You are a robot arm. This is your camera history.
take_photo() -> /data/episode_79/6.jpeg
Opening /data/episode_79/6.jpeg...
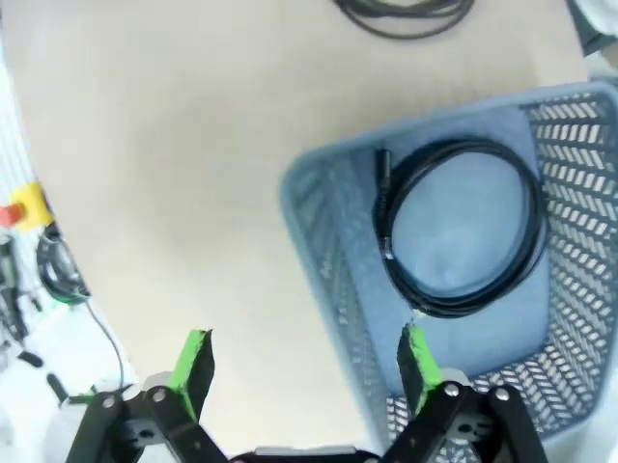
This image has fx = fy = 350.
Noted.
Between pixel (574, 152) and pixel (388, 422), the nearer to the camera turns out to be pixel (574, 152).
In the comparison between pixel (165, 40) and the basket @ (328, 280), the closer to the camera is the basket @ (328, 280).
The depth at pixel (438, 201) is 289 mm.
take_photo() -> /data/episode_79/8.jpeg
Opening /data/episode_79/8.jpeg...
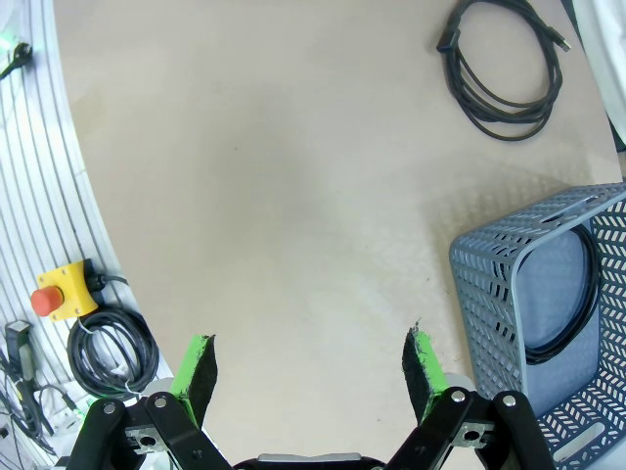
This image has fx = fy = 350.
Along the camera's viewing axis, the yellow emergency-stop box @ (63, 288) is 399 mm out.
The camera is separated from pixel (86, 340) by 447 mm.
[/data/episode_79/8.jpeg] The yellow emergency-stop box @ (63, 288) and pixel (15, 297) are 180 mm apart.
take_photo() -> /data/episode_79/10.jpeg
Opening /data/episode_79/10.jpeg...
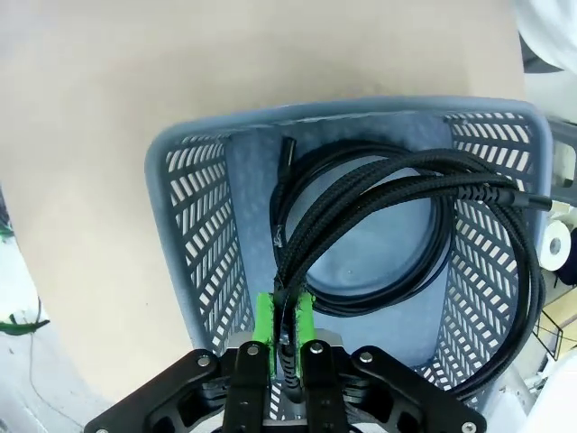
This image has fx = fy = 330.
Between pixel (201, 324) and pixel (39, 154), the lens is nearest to pixel (201, 324).
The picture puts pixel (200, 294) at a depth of 194 mm.
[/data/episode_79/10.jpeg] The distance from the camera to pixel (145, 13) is 230 mm.
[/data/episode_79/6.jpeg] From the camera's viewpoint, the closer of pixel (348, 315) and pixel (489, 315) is pixel (348, 315).
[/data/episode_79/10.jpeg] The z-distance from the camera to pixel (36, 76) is 246 mm.
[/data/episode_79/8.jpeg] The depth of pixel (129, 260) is 313 mm.
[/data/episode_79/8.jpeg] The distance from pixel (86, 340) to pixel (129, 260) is 250 mm.
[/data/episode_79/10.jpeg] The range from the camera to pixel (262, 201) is 282 mm.
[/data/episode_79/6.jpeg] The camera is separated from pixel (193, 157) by 298 mm.
